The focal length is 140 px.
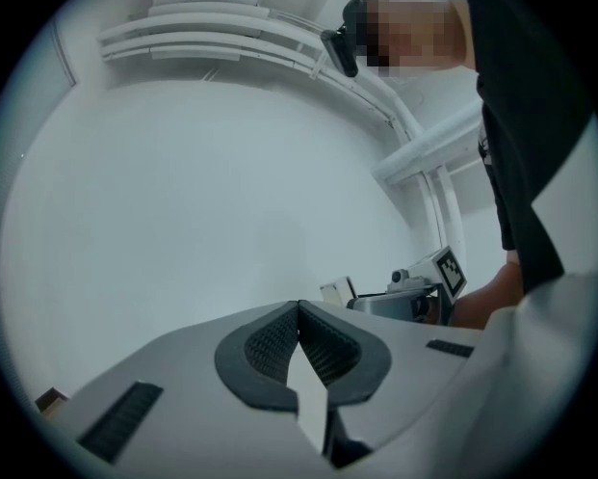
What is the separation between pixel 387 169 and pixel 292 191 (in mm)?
994

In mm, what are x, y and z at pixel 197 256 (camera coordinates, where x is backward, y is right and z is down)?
(-566, -446, 78)

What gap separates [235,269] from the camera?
2.058 ft

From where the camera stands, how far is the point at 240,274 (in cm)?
63.3

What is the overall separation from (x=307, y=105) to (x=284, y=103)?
261mm

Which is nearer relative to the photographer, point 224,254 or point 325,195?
point 224,254

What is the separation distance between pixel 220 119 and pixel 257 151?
14.70 inches

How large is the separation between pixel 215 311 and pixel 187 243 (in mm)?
326

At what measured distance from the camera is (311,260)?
80.1 cm

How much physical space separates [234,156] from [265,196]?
0.306 m

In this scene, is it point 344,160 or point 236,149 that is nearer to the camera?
point 236,149

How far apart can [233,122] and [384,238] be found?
144.2 cm

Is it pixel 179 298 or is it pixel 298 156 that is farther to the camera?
pixel 298 156

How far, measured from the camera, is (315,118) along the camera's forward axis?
1.092 m

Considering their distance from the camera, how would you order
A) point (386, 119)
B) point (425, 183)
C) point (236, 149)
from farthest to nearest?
1. point (386, 119)
2. point (425, 183)
3. point (236, 149)

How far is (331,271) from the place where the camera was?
0.844 metres

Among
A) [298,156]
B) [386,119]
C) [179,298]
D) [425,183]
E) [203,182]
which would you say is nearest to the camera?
[179,298]

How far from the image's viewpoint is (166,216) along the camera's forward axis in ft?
1.734

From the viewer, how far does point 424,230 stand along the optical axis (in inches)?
49.81

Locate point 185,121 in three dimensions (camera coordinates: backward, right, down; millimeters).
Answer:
(-622, -724, -743)

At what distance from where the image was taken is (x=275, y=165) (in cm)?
82.7

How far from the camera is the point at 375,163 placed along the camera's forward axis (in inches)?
52.17

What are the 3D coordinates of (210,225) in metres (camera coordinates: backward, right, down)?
(-0.615, -0.412, -0.066)
